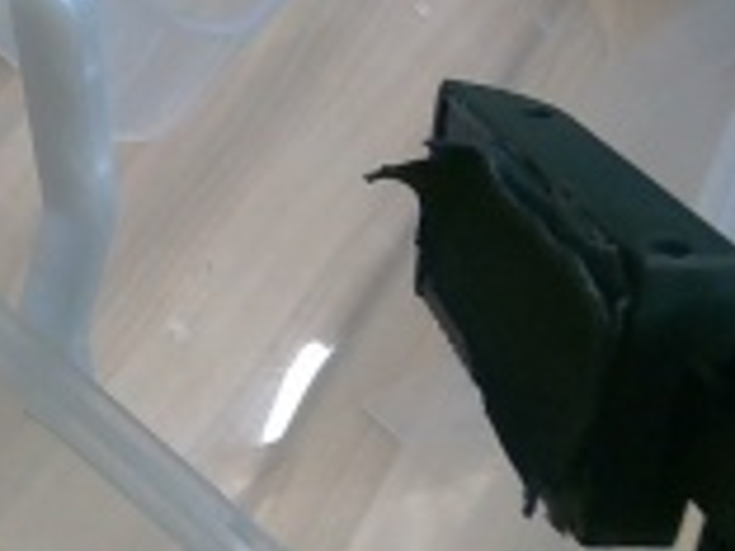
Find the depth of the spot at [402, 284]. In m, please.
0.315 metres
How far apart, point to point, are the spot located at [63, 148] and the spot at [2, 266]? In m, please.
0.132 metres
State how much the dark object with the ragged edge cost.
I can't tell its cost from the photo.
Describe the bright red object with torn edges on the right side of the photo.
The object with torn edges on the right is black or very dark, not bright red.
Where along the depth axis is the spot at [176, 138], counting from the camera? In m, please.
0.291 metres
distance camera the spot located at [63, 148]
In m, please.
0.127 metres
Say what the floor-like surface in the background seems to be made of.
wood or wood-look planks
